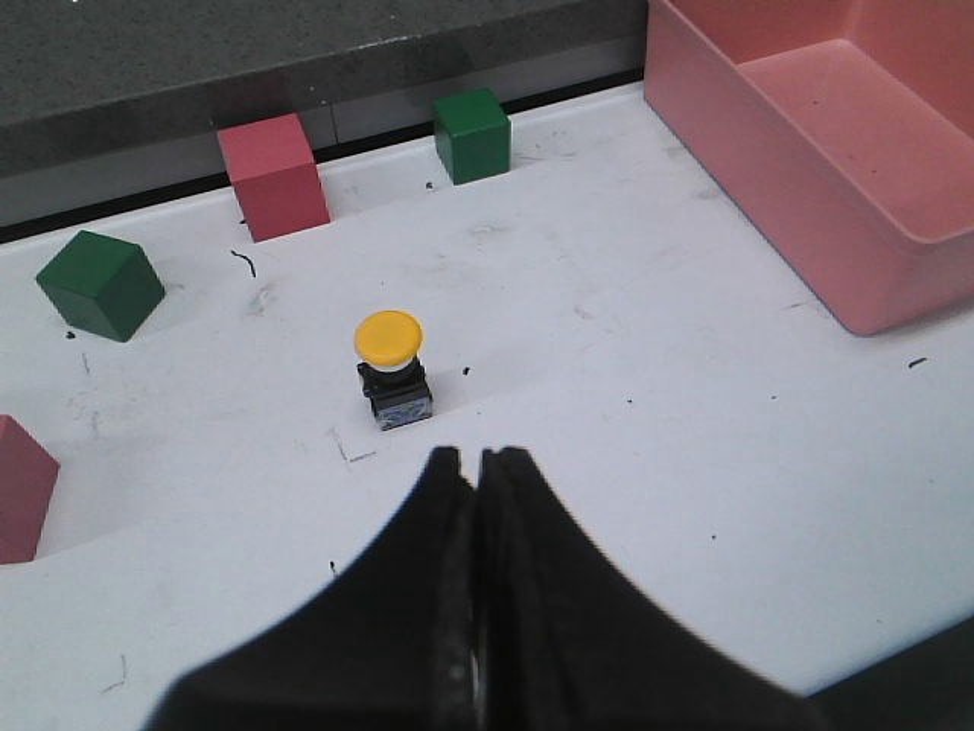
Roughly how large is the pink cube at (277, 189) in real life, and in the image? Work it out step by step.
True size ~ 8.1 cm
Edge pixels: (258, 123), (290, 232)
Apparent size = sqrt((290 - 258)**2 + (232 - 123)**2) = 114 px
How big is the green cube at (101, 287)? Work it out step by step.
True size ~ 7.2 cm
Edge pixels: (67, 322), (140, 248)
Apparent size = sqrt((140 - 67)**2 + (322 - 248)**2) = 104 px
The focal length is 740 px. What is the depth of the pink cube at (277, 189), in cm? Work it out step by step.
Distance = focal length * true size / apparent size = 740 * 8.1 / 114 = 52.6 cm
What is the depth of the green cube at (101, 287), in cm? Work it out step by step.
Distance = focal length * true size / apparent size = 740 * 7.2 / 104 = 51.2 cm
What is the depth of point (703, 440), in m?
0.453
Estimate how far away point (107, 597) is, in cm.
40.2
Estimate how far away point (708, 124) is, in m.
0.569
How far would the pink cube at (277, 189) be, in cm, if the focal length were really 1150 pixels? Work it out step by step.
Distance = focal length * true size / apparent size = 1150 * 8.1 / 114 = 81.7 cm
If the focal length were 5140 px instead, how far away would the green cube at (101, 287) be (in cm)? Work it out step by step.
Distance = focal length * true size / apparent size = 5140 * 7.2 / 104 = 355.8 cm
